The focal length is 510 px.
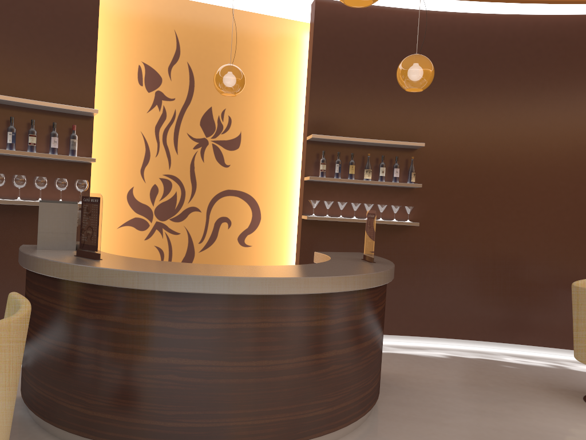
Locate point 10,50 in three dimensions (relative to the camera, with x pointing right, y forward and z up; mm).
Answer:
(-2476, 4450, 1488)

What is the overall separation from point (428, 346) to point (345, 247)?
1.49 metres

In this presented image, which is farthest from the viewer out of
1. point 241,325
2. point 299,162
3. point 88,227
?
point 299,162

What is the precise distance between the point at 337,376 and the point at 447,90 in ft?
12.5

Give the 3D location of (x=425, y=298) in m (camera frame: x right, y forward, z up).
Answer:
(1.52, 5.82, -0.90)

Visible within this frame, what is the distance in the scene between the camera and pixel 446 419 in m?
3.77

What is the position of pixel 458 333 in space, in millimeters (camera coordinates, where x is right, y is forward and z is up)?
(1892, 5817, -1302)

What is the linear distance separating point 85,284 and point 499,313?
181 inches

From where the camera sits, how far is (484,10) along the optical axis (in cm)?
582

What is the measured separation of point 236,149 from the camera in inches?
241

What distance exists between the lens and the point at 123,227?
18.8 feet

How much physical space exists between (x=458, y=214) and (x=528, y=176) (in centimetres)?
88

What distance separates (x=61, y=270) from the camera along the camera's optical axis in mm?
2971

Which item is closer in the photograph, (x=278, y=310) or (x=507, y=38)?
(x=278, y=310)

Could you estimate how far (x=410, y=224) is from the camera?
5.54 metres

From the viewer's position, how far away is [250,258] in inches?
246

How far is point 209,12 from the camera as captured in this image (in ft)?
19.5

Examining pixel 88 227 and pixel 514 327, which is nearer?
pixel 88 227

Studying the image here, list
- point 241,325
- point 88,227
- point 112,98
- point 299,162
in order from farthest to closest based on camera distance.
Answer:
1. point 299,162
2. point 112,98
3. point 88,227
4. point 241,325

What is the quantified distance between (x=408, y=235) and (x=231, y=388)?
344 cm

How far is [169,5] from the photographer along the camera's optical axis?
5.78 meters

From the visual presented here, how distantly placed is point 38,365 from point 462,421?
297 centimetres
